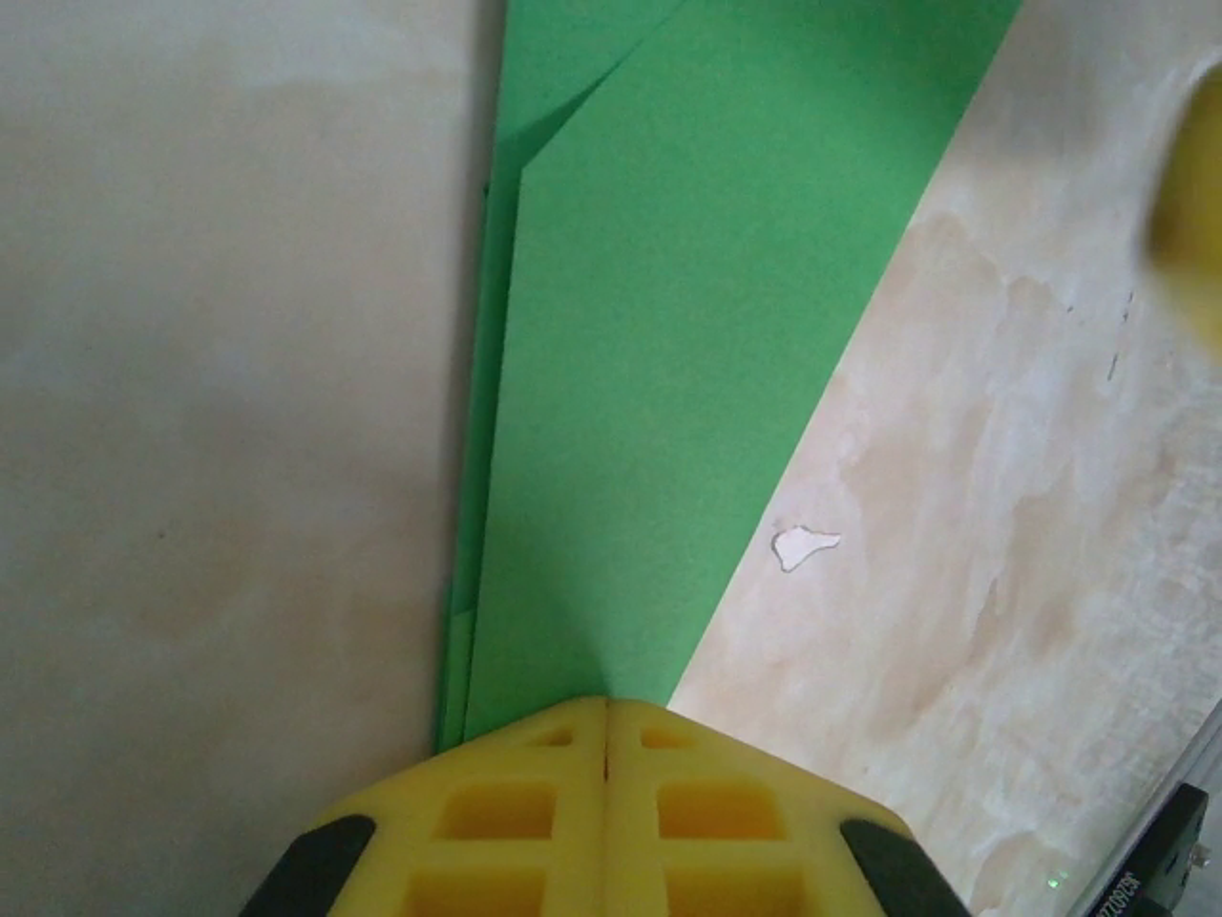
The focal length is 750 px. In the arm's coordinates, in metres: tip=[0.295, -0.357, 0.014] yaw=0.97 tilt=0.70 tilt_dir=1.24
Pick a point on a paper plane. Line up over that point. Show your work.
Paper plane: pixel (697, 363)
Where the gripper would land: (597, 733)
Offset right in the image ~ 0.010 m
Offset up in the image ~ 0.047 m
Image right, in the arm's axes = (cos(yaw), sin(yaw)) = (cos(0.97), sin(0.97)) = (0.565, 0.825)
Image up, in the arm's axes = (-sin(yaw), cos(yaw)) = (-0.825, 0.565)
Move = offset right * image right + offset up * image up = 0.010 * (0.565, 0.825) + 0.047 * (-0.825, 0.565) = (-0.033, 0.035) m
New position = tip + move = (0.295, -0.357) + (-0.033, 0.035) = (0.262, -0.322) m
Length of the move = sqrt((-0.033)**2 + 0.035**2) = 0.048 m
Lined up already (within 0.02 m)? 0.048 >= 0.02, so no
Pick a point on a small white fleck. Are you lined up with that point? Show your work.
Small white fleck: pixel (804, 547)
Where the gripper would land: (597, 733)
Offset right in the image ~ 0.039 m
Offset up in the image ~ 0.016 m
Image right, in the arm's axes = (cos(yaw), sin(yaw)) = (cos(0.97), sin(0.97)) = (0.565, 0.825)
Image up, in the arm's axes = (-sin(yaw), cos(yaw)) = (-0.825, 0.565)
Move = offset right * image right + offset up * image up = 0.039 * (0.565, 0.825) + 0.016 * (-0.825, 0.565) = (0.009, 0.041) m
New position = tip + move = (0.295, -0.357) + (0.009, 0.041) = (0.304, -0.316) m
Length of the move = sqrt(0.009**2 + 0.041**2) = 0.042 m
Lined up (within 0.02 m)? 0.042 >= 0.02, so no
